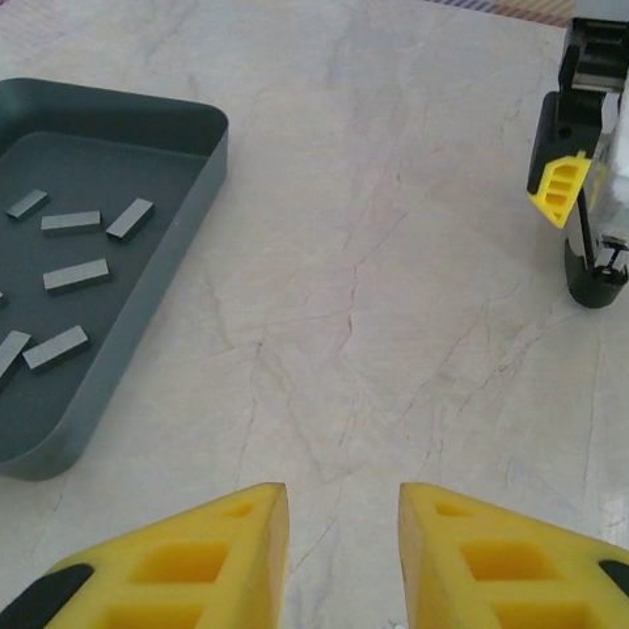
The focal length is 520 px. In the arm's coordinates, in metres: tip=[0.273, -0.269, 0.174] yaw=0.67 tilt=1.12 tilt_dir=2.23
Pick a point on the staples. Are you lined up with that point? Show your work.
Staples: at (75, 274)
Where the gripper would land, going straight down: (335, 627)
Error right in the image ~ -0.157 m
Error up in the image ~ 0.180 m
Image right, in the arm's axes = (cos(yaw), sin(yaw)) = (cos(0.67), sin(0.67)) = (0.784, 0.621)
Image up, in the arm's axes = (-sin(yaw), cos(yaw)) = (-0.621, 0.784)
Move = error right * image right + error up * image up = -0.157 * (0.784, 0.621) + 0.180 * (-0.621, 0.784) = (-0.235, 0.044) m
Target = tip + move = (0.273, -0.269) + (-0.235, 0.044) = (0.038, -0.225) m
Distance to move = sqrt((-0.235)**2 + 0.044**2) = 0.239 m
Lined up (within 0.02 m)? 0.239 >= 0.02, so no
